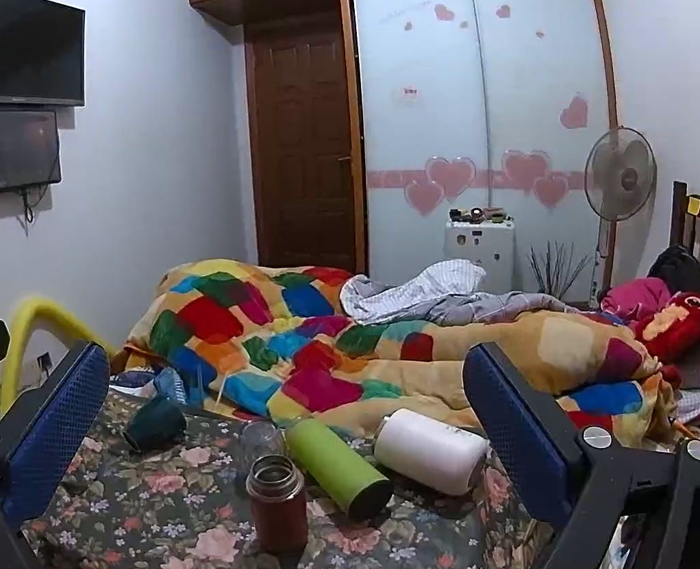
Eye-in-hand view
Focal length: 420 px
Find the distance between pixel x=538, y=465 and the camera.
9.0 cm.
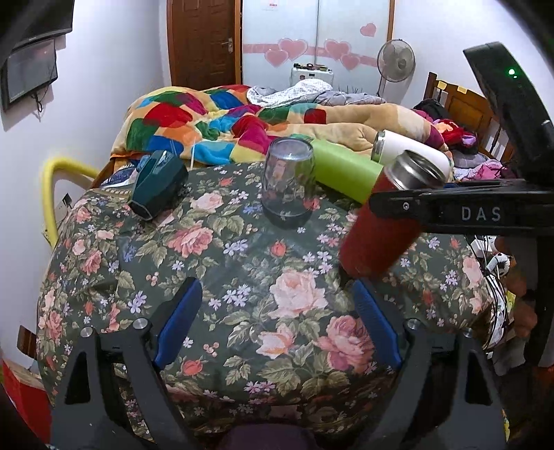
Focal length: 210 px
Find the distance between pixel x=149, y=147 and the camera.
53.8 cm.
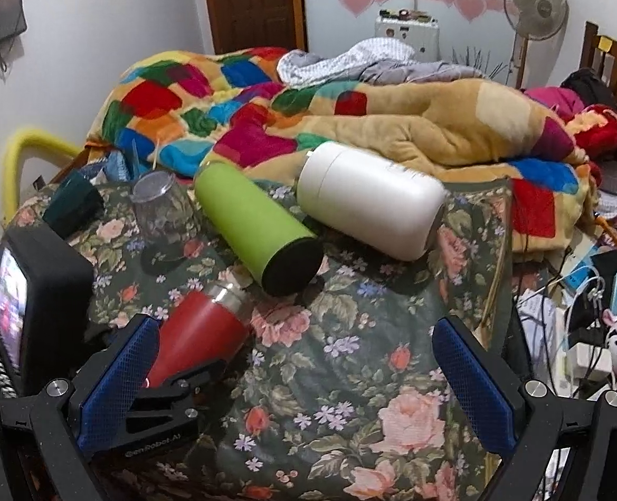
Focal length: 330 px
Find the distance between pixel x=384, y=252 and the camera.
30.7 cm.
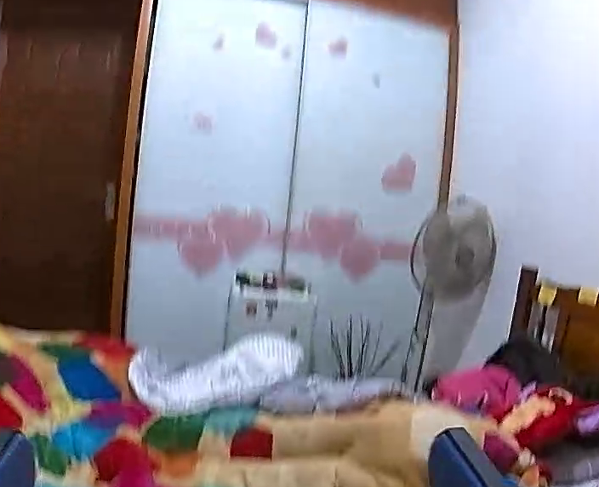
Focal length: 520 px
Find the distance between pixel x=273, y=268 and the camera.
243.3 cm.
